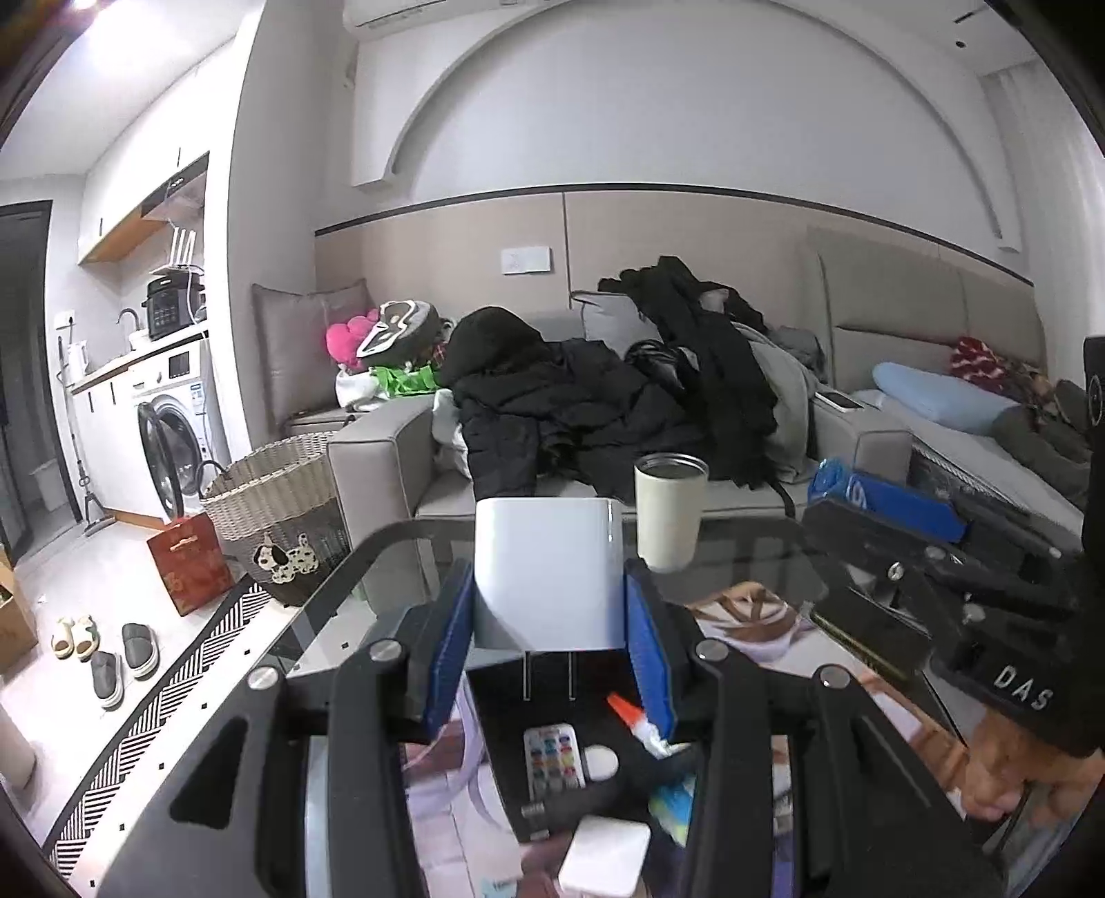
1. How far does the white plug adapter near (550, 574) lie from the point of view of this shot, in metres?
Looks like 0.110 m.
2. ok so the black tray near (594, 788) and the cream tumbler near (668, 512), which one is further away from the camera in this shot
The farther one is the cream tumbler.
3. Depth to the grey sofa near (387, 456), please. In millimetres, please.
840 mm, roughly.
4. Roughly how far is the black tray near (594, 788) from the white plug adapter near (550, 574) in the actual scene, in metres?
Approximately 0.177 m.
